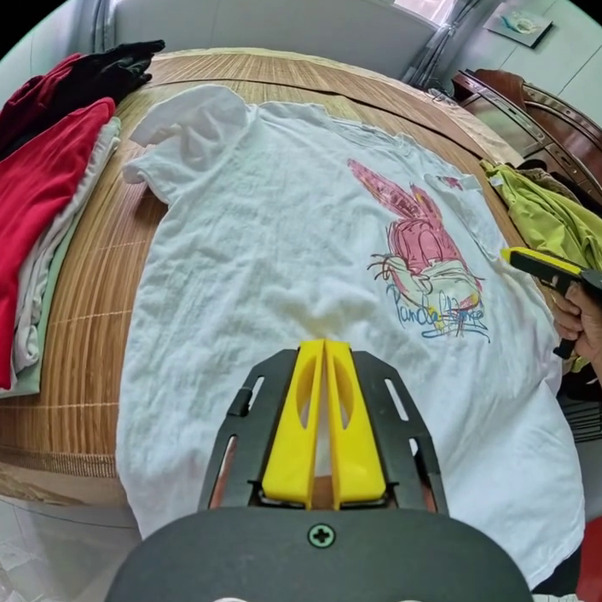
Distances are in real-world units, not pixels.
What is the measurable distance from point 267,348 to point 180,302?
8.5cm

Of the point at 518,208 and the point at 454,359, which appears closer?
the point at 454,359

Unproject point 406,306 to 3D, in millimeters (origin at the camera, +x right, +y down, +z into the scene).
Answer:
(115, 3, 249)

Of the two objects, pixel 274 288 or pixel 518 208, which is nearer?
pixel 274 288

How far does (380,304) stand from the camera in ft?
0.795

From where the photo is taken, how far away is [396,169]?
408mm

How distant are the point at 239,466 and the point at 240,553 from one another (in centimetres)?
2.7

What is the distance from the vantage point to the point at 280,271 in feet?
0.763

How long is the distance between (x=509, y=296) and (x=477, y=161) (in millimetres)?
753

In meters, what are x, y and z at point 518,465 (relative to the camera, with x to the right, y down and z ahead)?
(0.288, 0.202, 0.182)

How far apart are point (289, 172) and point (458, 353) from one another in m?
0.315

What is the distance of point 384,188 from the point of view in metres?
0.362

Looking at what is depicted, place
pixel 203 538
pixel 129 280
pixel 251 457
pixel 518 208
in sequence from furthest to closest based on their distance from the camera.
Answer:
pixel 518 208 → pixel 129 280 → pixel 251 457 → pixel 203 538

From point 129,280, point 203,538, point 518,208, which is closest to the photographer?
point 203,538

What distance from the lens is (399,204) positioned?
34.8 centimetres

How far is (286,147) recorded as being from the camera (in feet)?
1.154

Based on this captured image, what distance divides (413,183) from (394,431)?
456mm

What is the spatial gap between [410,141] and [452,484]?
714mm

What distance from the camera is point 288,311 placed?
21.4 centimetres

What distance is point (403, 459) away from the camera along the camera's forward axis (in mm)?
58

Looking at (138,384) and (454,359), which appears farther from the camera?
(454,359)

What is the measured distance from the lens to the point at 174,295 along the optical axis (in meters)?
0.196

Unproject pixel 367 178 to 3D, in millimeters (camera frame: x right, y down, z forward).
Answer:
(104, -203, 364)
